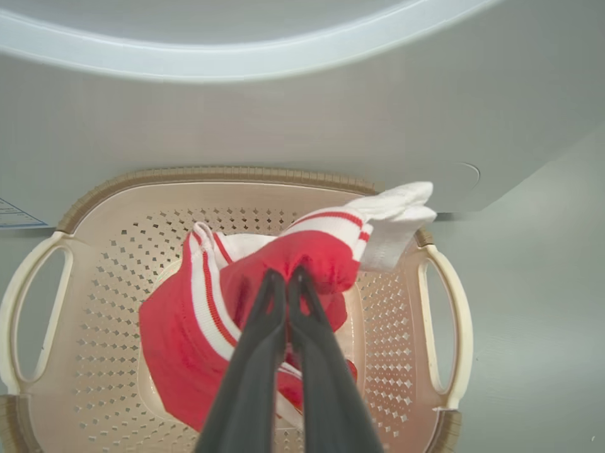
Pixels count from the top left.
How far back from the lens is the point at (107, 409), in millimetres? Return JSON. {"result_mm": 194}
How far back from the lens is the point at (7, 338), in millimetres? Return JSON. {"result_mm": 145}
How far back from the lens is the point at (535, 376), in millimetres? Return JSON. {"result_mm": 301}
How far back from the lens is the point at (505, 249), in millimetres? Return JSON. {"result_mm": 338}
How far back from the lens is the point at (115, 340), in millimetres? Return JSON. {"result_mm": 207}
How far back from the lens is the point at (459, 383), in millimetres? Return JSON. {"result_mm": 154}
